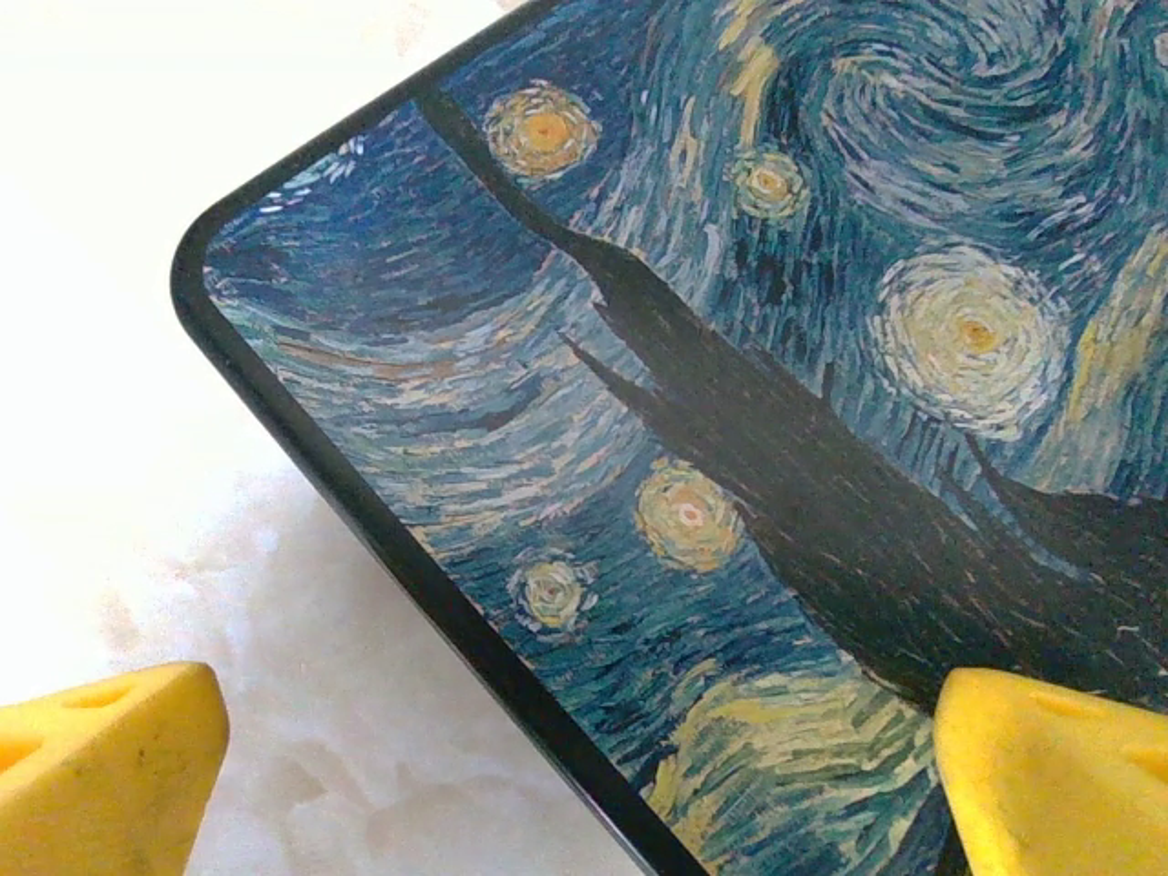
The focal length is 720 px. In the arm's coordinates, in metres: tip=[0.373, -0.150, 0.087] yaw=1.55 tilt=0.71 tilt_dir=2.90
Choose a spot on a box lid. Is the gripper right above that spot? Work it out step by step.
Box lid: at (767, 365)
Where the gripper would land: (591, 703)
Gap right in the picture: about 0.025 m
Gap up in the picture: about 0.047 m
Picture right, in the arm's axes = (cos(yaw), sin(yaw)) = (cos(1.55), sin(1.55)) = (0.021, 1.000)
Picture up, in the arm's axes = (-sin(yaw), cos(yaw)) = (-1.000, 0.021)
Move = gap right * picture right + gap up * picture up = 0.025 * (0.021, 1.000) + 0.047 * (-1.000, 0.021) = (-0.046, 0.026) m
Goal = tip + move = (0.373, -0.150) + (-0.046, 0.026) = (0.327, -0.124) m
Length of the move = sqrt((-0.046)^2 + 0.026^2) = 0.053 m
Lined up (within 0.02 m)? 0.053 >= 0.02, so no
